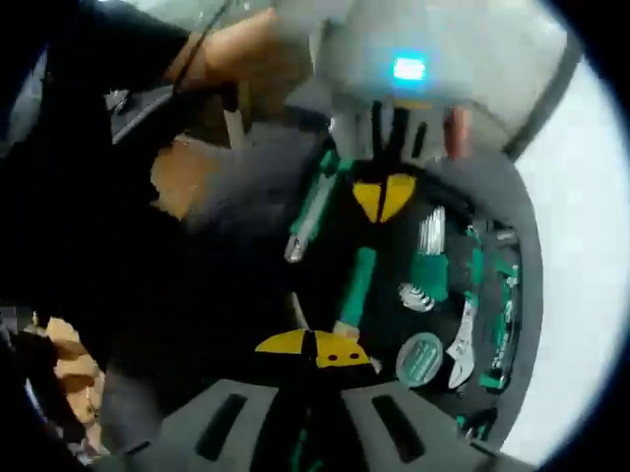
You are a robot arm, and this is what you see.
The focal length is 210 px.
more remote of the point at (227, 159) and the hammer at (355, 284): the point at (227, 159)
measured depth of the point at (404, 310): 169 mm
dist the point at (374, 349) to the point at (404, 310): 45 mm
